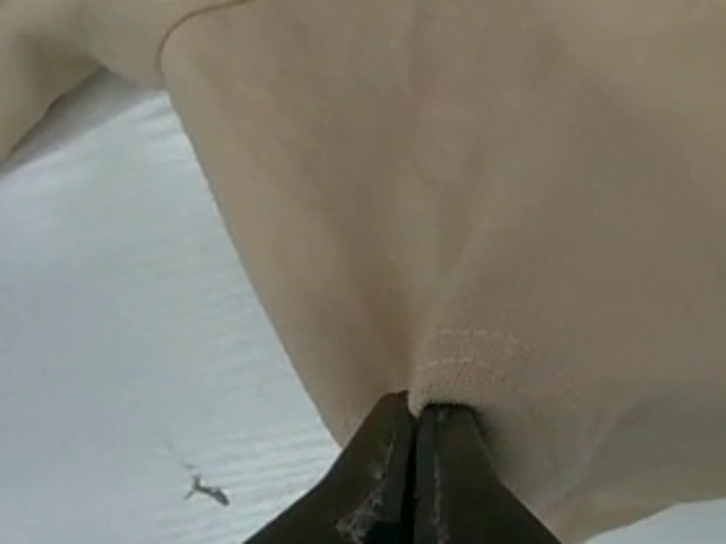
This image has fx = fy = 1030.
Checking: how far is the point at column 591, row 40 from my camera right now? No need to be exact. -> The depth is 245 millimeters.
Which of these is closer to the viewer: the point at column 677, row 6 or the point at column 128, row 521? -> The point at column 677, row 6 is in front.
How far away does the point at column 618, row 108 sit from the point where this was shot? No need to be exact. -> It's about 243 millimeters away.
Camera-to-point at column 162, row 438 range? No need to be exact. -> It's roughly 299 millimeters from the lens.
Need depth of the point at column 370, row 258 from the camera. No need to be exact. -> That's 252 millimeters.
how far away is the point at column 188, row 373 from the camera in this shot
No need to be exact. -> Its depth is about 294 millimeters.
